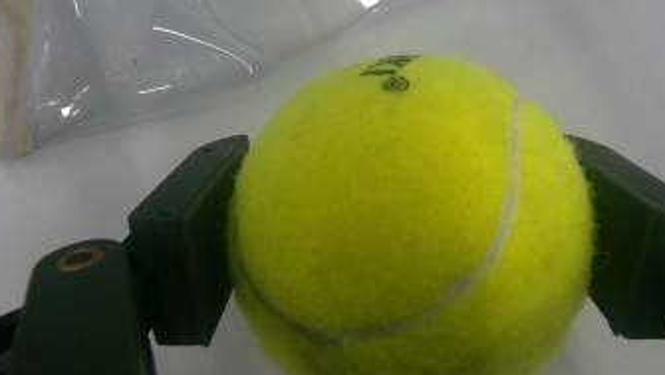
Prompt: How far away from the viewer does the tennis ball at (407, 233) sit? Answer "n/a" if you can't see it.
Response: 6.1 centimetres

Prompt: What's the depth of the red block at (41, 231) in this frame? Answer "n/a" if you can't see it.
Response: n/a

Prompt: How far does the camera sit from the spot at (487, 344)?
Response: 6.2 centimetres

